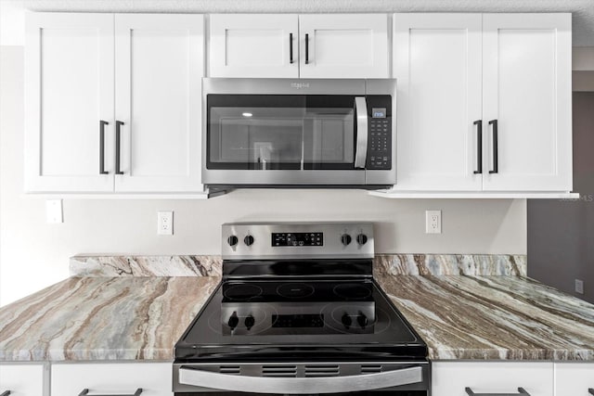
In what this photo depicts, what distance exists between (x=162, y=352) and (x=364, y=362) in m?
0.59

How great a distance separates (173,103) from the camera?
150 centimetres

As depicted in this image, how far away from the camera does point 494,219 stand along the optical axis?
188cm

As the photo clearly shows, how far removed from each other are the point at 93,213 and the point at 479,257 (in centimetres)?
192

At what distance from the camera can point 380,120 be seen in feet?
4.82

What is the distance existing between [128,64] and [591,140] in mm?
2909

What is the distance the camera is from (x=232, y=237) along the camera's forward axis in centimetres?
177

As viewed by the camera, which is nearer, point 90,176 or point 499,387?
point 499,387

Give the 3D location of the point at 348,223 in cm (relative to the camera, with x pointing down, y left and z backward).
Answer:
(12, -25, -180)

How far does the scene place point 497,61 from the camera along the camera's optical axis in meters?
1.50

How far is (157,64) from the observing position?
1.50 meters

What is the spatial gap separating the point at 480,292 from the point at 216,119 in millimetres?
1304

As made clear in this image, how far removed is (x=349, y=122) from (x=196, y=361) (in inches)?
39.2

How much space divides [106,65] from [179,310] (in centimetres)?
101

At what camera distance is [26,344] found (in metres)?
1.11

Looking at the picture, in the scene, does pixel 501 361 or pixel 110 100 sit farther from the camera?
pixel 110 100

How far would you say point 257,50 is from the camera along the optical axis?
1.51m

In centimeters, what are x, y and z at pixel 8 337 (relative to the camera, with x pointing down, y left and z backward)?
(43, 90, -116)

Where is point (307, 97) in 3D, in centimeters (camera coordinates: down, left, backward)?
(-40, -4, -148)

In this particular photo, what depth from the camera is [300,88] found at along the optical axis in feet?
4.85

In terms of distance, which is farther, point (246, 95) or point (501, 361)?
point (246, 95)
